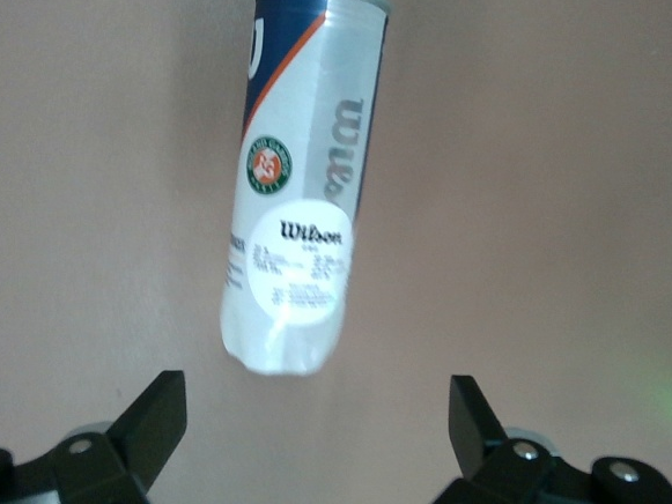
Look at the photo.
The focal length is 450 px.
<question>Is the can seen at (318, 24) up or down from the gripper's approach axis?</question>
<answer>up</answer>
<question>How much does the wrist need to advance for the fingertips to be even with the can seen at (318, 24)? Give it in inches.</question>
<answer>approx. 2.7 in</answer>
